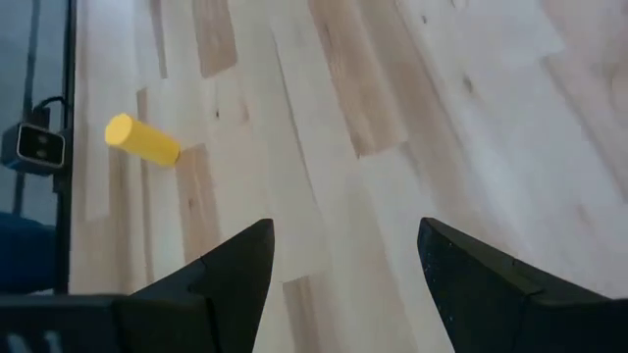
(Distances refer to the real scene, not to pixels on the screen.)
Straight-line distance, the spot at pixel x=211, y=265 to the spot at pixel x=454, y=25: 28.9 centimeters.
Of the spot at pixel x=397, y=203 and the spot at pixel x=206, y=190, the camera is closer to the spot at pixel x=397, y=203.
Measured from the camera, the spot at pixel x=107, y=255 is 31.9 centimeters away.
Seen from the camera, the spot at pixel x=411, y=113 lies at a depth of 26.2 centimeters.
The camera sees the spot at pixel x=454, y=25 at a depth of 27.1 centimeters.
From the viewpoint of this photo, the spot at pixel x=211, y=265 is 7.1 centimeters away.
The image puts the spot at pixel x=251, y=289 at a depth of 8.2 centimeters.
